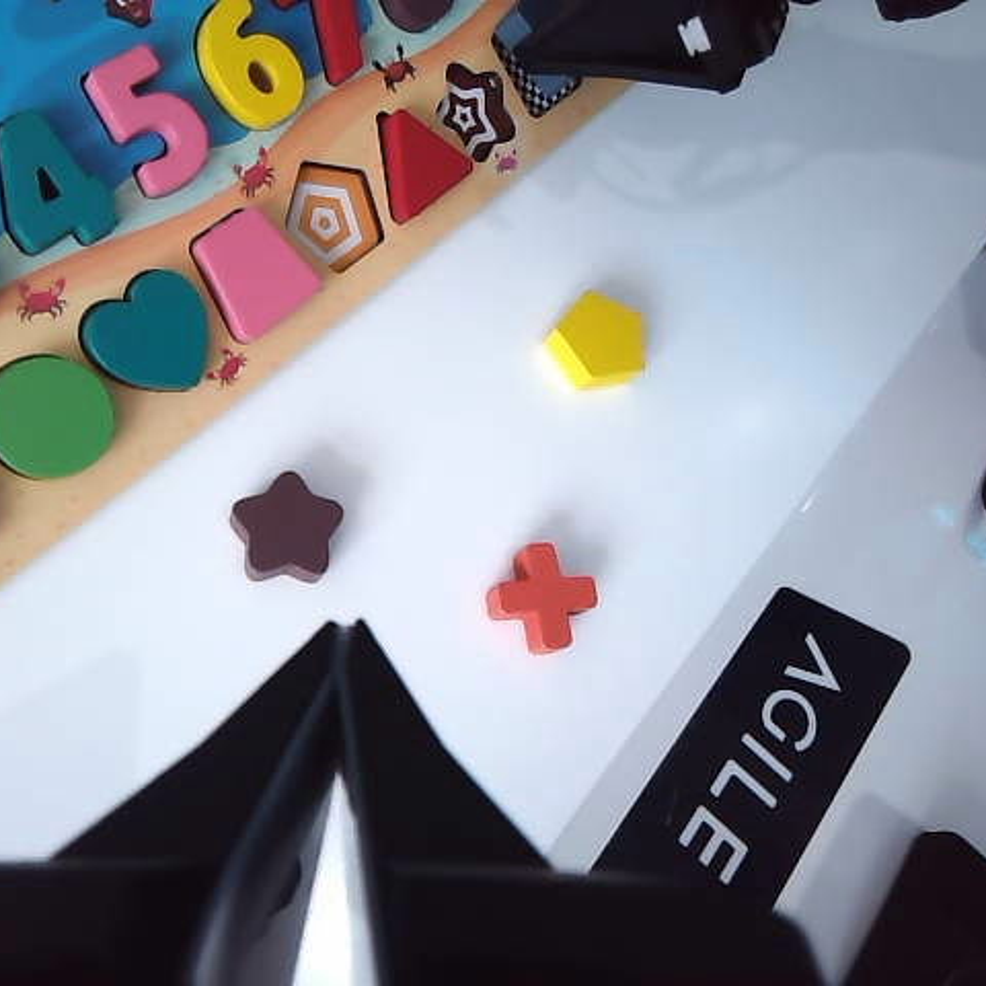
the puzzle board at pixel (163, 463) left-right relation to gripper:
Left
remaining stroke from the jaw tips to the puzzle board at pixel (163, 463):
14 centimeters
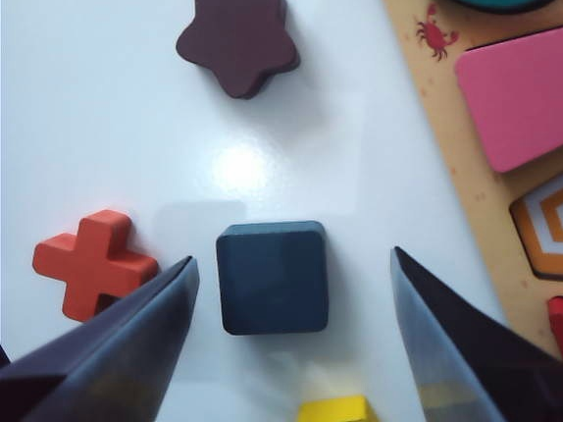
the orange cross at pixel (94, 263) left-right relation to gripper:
Left
